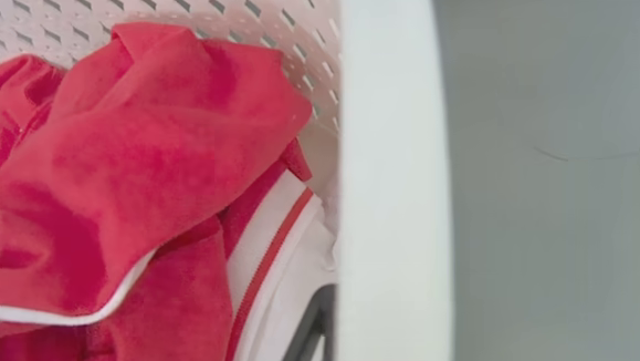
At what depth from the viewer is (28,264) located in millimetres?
144

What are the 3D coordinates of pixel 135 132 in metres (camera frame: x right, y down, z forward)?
(-0.049, -0.013, 0.151)

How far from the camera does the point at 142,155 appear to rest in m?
0.15

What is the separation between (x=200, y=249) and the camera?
0.516 feet

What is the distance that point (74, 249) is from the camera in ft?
0.48

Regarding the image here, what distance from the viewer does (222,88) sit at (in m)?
0.17

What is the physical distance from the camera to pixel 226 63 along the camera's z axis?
0.577 ft

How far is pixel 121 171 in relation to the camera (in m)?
0.15

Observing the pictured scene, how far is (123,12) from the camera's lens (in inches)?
7.46

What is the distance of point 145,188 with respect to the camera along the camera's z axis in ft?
0.49
